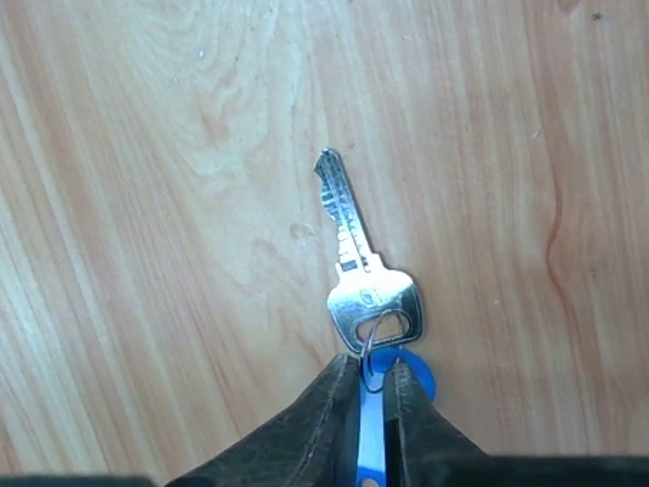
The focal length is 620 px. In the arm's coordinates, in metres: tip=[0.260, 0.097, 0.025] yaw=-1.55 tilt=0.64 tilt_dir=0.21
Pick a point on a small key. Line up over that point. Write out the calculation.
Small key: pixel (372, 293)
Going straight down, the gripper lands at: (380, 356)
Offset right in the image ≈ -0.002 m
Offset up in the image ≈ 0.017 m
Image right, in the arm's axes = (cos(yaw), sin(yaw)) = (cos(-1.55), sin(-1.55)) = (0.021, -1.000)
Image up, in the arm's axes = (-sin(yaw), cos(yaw)) = (1.000, 0.021)
Move = offset right × image right + offset up × image up = -0.002 × (0.021, -1.000) + 0.017 × (1.000, 0.021) = (0.017, 0.002) m
Goal = tip + move = (0.260, 0.097) + (0.017, 0.002) = (0.277, 0.099) m
Length of the move = √(0.017² + 0.002²) = 0.017 m
Lined up already (within 0.02 m)? 0.017 < 0.02, so yes
